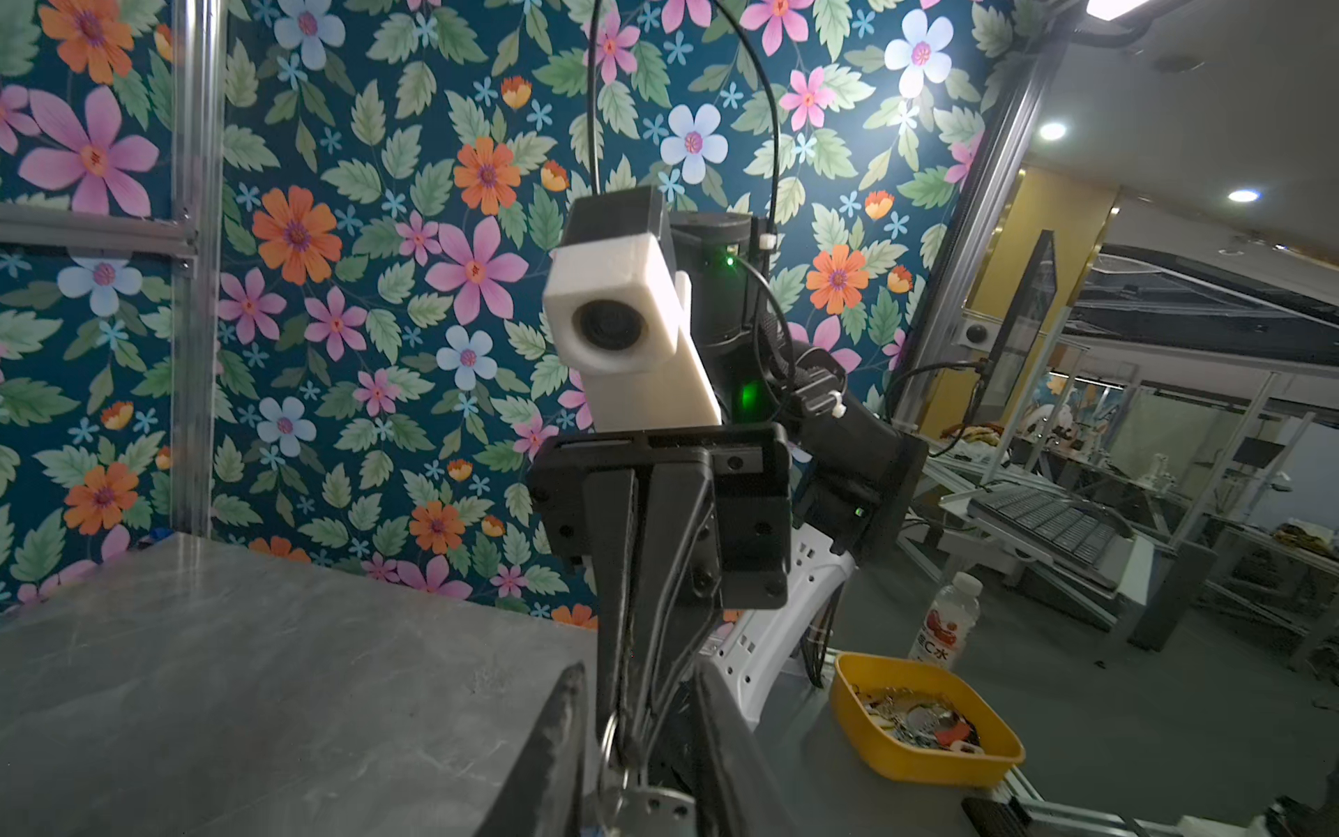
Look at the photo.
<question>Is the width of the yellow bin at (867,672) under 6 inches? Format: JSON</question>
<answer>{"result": false}</answer>
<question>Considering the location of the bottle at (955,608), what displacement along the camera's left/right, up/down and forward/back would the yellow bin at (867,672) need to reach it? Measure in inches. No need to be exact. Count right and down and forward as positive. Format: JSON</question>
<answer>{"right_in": 7, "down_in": -3, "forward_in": 2}</answer>
